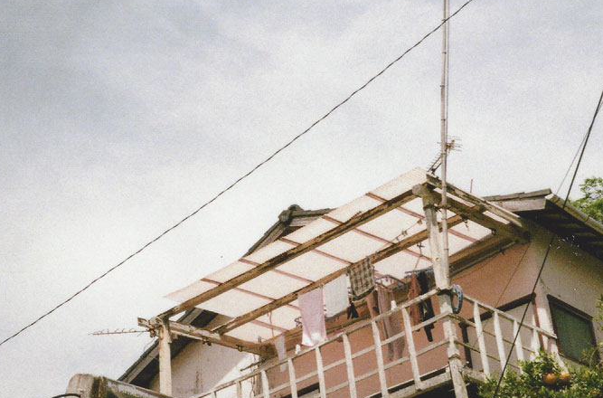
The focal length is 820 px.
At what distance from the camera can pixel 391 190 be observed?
12.3 meters

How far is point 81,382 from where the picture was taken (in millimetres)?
10662

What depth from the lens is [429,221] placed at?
38.4 ft

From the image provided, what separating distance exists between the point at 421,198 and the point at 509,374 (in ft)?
11.2

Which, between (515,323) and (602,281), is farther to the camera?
(602,281)

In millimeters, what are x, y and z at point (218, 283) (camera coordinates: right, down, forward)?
(-1415, 1446, 14017)

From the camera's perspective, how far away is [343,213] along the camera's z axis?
503 inches

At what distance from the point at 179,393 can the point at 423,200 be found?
9887 mm

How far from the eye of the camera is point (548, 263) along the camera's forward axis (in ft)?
46.0

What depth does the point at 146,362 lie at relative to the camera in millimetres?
19768

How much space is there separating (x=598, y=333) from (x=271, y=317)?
6.09 m

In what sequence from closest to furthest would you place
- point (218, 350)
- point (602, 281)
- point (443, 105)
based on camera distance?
point (443, 105), point (602, 281), point (218, 350)

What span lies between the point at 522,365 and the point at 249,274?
561 centimetres

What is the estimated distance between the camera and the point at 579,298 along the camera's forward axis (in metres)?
14.6

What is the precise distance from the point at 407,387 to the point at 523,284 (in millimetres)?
3420

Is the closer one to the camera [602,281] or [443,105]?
[443,105]

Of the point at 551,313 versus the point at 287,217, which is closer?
the point at 551,313

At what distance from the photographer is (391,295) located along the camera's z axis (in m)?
14.3

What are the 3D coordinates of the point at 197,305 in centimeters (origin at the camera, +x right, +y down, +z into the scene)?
(-183, 188, 1452)

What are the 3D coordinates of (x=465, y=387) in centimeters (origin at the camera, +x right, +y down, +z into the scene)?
(210, 242, 1043)

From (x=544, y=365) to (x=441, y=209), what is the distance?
3.08 m

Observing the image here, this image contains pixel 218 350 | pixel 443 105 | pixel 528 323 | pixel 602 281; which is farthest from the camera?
pixel 218 350

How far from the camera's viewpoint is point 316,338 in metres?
14.0
